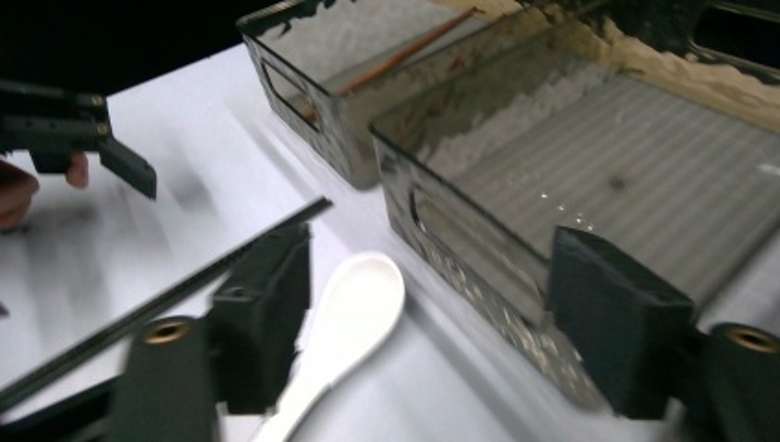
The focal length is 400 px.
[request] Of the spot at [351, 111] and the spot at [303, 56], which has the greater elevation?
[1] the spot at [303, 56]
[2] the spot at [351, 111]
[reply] 2
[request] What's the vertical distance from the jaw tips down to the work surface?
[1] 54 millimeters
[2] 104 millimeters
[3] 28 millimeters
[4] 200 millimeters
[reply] 2
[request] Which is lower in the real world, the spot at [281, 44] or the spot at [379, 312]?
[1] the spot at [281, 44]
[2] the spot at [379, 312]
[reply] 2
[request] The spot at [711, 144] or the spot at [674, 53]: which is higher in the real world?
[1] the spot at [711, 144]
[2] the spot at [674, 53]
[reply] 2
